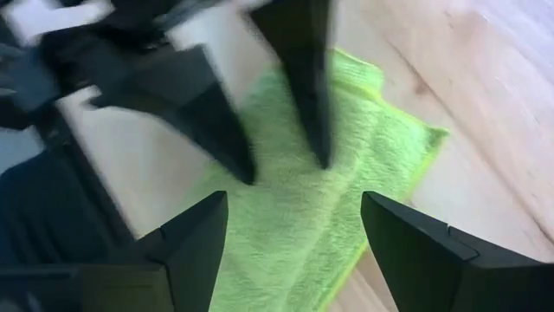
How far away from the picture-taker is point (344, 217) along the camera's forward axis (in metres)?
0.159

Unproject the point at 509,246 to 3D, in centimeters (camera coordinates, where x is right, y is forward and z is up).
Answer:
(12.0, 14.4, -4.6)

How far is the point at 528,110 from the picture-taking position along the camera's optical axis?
0.145m

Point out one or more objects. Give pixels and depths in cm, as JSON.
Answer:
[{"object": "lime-green towel", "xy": [321, 217], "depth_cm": 16.0}]

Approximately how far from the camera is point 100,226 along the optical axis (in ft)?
0.616

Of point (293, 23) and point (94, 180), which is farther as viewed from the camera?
point (94, 180)

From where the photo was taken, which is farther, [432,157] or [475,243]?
[432,157]

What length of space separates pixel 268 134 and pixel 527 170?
13.9 cm

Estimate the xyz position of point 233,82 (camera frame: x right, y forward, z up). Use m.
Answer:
(-0.028, 0.179, 0.047)

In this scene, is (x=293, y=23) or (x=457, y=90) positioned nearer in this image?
(x=293, y=23)

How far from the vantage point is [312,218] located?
0.161 meters

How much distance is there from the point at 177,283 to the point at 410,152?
5.38 inches

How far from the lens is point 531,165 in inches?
5.67

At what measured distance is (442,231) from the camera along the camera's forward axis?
2.84 inches

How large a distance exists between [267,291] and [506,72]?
0.587 ft

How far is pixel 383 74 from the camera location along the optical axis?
16.2cm

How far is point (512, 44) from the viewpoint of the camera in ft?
0.488

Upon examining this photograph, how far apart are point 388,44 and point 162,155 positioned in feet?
0.511
